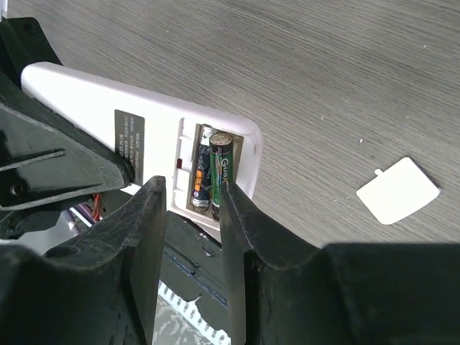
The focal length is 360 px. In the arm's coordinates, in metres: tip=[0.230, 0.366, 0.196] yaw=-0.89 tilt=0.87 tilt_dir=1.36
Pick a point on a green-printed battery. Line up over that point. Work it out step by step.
Green-printed battery: at (220, 139)
Spot straight below the gripper: (210, 177)
Error right in the image ~ 0.006 m
Error up in the image ~ 0.018 m
Image right, in the arm's axes = (cos(yaw), sin(yaw)) = (cos(-0.89), sin(-0.89)) = (0.629, -0.777)
Image up, in the arm's axes = (-sin(yaw), cos(yaw)) = (0.777, 0.629)
Move = error right * image right + error up * image up = 0.006 * (0.629, -0.777) + 0.018 * (0.777, 0.629) = (0.018, 0.007) m
New position = tip + move = (0.230, 0.366) + (0.018, 0.007) = (0.248, 0.373) m
Distance to move = sqrt(0.018**2 + 0.007**2) = 0.019 m
Lined up before the move (within 0.02 m)? 0.019 < 0.02, so yes
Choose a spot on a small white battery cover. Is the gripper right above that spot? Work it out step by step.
Small white battery cover: at (398, 193)
Spot straight below the gripper: (210, 177)
Error right in the image ~ 0.055 m
Error up in the image ~ -0.048 m
Image right, in the arm's axes = (cos(yaw), sin(yaw)) = (cos(-0.89), sin(-0.89)) = (0.629, -0.777)
Image up, in the arm's axes = (-sin(yaw), cos(yaw)) = (0.777, 0.629)
Move = error right * image right + error up * image up = 0.055 * (0.629, -0.777) + (-0.048) * (0.777, 0.629) = (-0.003, -0.073) m
New position = tip + move = (0.230, 0.366) + (-0.003, -0.073) = (0.227, 0.293) m
Distance to move = sqrt((-0.003)**2 + (-0.073)**2) = 0.073 m
Lined up (within 0.02 m)? 0.073 >= 0.02, so no
